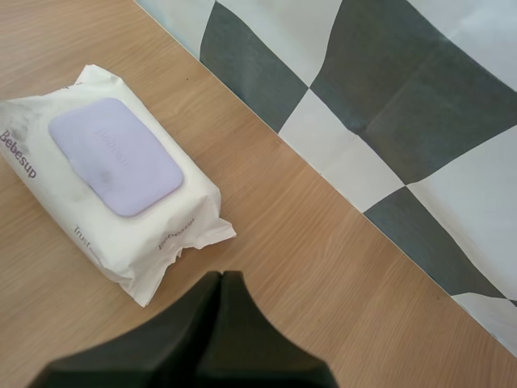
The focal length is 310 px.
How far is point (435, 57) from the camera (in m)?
0.221
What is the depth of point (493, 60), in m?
0.198
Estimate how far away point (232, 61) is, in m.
0.410
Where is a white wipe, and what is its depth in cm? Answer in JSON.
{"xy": [133, 250], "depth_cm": 24.7}
